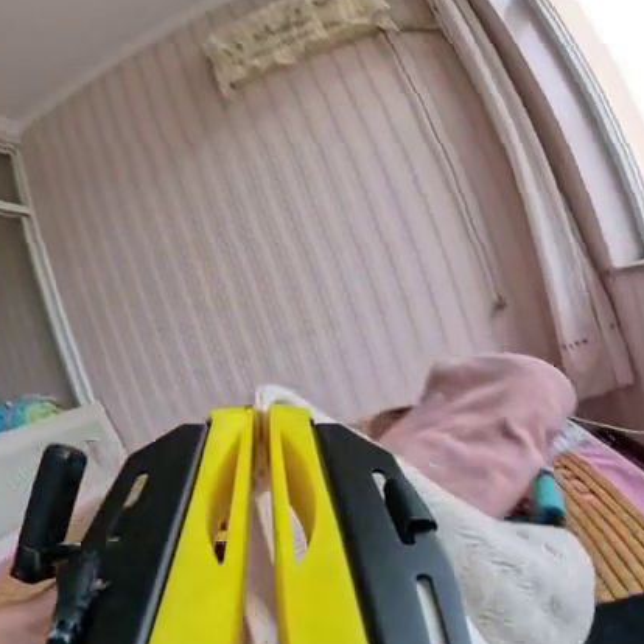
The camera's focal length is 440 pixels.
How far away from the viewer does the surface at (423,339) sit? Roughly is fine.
2.4 meters.

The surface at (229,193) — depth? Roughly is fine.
2.6 meters.

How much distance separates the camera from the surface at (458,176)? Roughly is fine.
2.4 meters.

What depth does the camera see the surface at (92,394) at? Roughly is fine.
2.8 meters.

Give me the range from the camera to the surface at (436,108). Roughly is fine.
2.4 meters.

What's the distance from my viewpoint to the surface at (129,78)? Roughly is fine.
2.7 meters.

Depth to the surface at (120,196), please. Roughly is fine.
2.7 meters.

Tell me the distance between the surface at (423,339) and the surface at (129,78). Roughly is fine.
2.6 meters.

